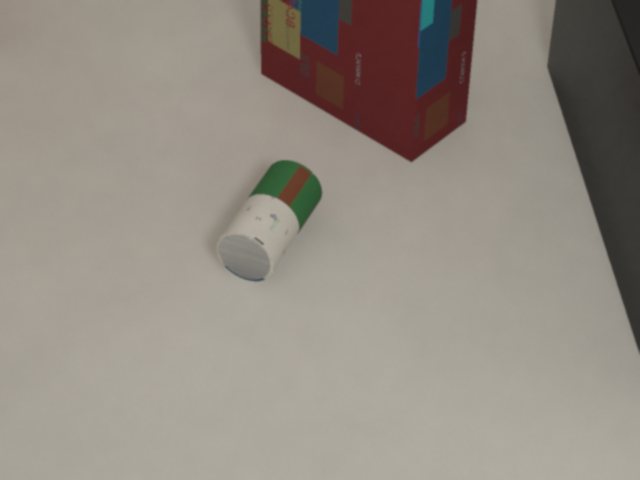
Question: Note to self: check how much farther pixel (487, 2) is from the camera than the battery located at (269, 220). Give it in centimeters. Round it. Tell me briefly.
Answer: Roughly 15 cm farther from the camera.

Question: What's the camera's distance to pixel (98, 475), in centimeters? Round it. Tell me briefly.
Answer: Roughly 67 cm.

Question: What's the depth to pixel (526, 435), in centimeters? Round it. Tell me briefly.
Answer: Around 69 cm.

